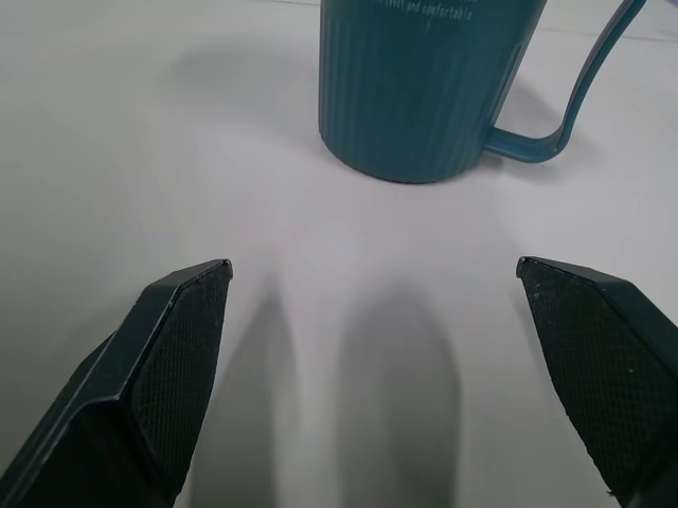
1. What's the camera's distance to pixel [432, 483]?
About 10.1 cm.
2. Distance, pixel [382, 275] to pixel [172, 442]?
The distance is about 8.9 cm.
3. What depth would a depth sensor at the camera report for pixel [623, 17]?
Somewhere near 12.7 cm.
